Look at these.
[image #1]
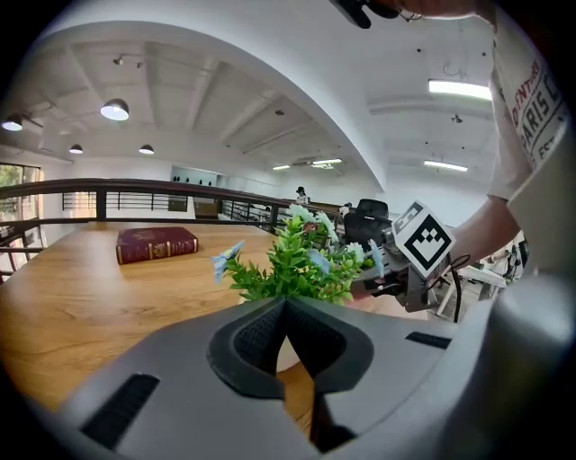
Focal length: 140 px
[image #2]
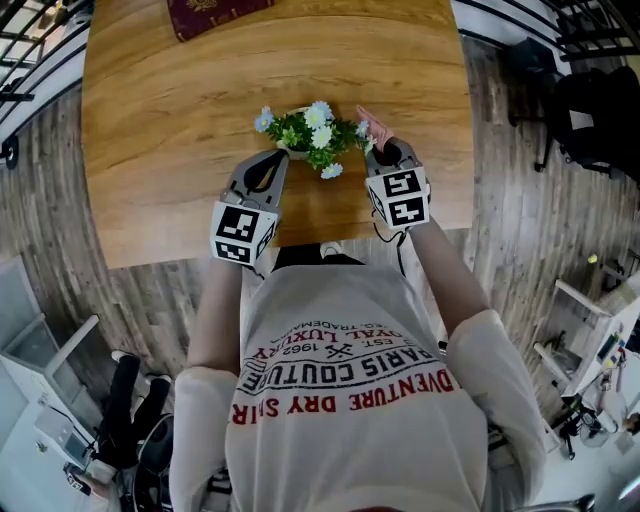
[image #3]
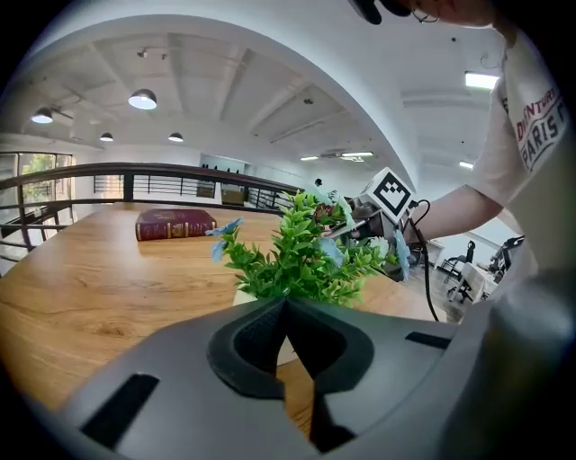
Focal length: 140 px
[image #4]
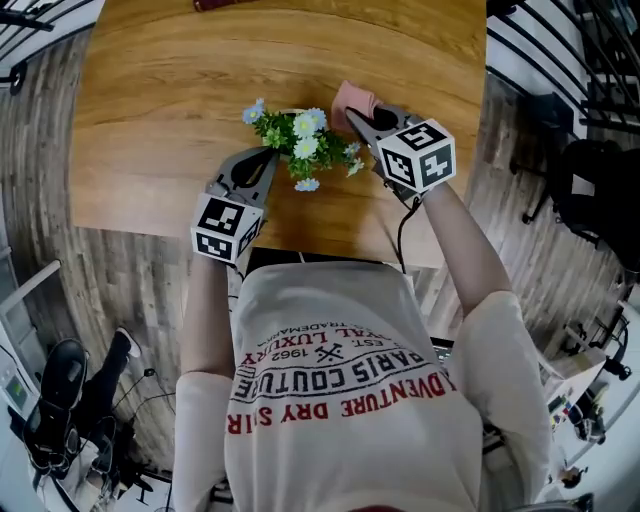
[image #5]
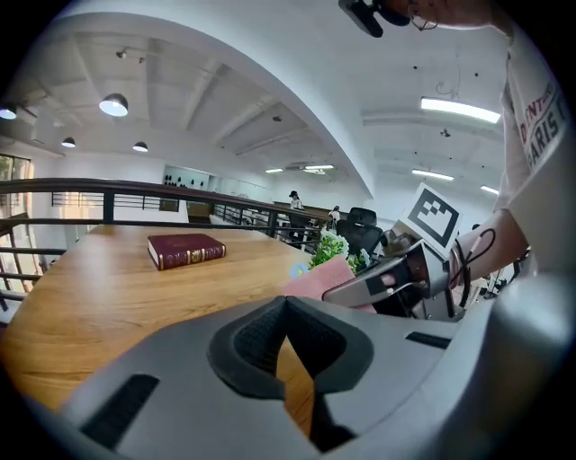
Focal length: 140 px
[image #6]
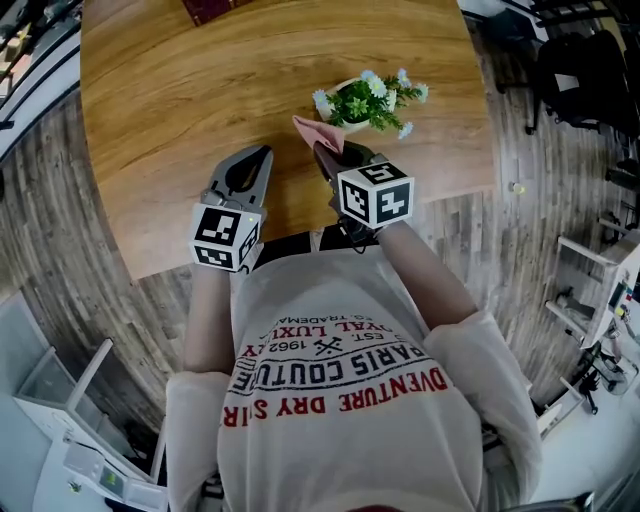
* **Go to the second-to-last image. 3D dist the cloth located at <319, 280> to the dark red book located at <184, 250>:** 37 centimetres
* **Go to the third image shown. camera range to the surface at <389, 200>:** 16 centimetres
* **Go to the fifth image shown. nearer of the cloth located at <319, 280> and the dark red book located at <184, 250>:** the cloth
